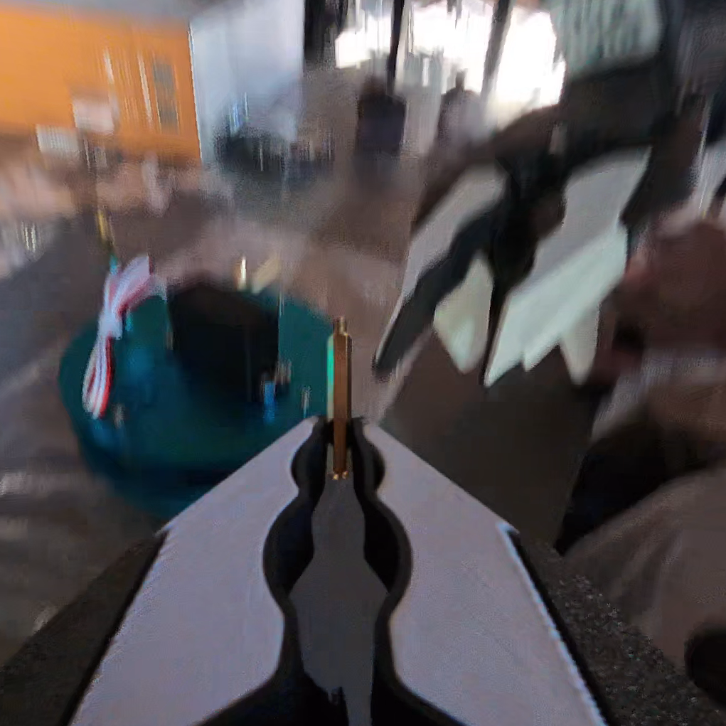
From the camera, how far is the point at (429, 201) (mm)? about 253 mm
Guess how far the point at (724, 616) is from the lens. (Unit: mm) about 198 mm
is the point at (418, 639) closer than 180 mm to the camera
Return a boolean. true
